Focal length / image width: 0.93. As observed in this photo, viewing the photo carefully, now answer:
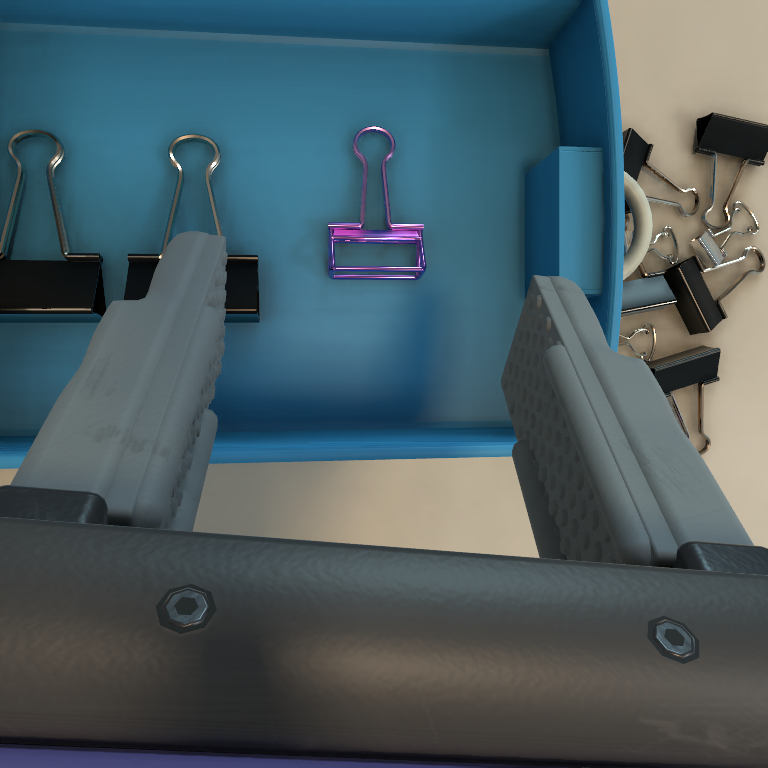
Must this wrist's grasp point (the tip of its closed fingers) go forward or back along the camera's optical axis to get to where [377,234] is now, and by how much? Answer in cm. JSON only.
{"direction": "forward", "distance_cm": 8.9}

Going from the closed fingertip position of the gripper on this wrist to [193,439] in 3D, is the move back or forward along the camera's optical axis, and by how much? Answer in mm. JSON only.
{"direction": "back", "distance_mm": 33}

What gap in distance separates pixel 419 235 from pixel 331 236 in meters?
0.030

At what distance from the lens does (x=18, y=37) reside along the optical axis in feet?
0.764

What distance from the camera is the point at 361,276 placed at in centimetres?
24.7

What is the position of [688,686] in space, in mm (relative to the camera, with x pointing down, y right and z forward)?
(26, 26, 61)

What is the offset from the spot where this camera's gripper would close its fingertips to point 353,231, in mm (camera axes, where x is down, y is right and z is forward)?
(-36, -8, 89)

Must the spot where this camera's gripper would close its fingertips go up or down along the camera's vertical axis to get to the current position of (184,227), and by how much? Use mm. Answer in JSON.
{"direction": "up", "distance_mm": 38}

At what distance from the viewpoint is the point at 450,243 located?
252mm

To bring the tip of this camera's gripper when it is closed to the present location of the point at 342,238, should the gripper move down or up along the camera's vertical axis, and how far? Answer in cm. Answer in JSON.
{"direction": "up", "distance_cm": 3.4}

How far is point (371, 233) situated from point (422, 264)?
0.068 feet

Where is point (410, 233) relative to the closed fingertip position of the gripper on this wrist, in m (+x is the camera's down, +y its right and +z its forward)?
(-0.036, 0.011, 0.091)

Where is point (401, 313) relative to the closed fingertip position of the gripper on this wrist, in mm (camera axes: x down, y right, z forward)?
(-10, 8, 98)

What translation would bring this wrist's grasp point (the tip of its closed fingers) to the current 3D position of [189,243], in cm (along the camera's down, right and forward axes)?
(-1.1, -3.4, -1.9)

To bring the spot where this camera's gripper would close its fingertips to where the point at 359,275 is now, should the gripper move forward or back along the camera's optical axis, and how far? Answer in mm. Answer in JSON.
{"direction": "forward", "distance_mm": 94}

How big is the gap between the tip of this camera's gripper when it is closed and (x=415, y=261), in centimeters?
10.3

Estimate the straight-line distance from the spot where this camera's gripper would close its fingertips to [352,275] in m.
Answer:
0.097

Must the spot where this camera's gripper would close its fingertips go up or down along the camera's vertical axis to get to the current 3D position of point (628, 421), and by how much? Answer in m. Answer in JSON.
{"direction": "down", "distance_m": 0.021}

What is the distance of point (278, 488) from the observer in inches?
15.68
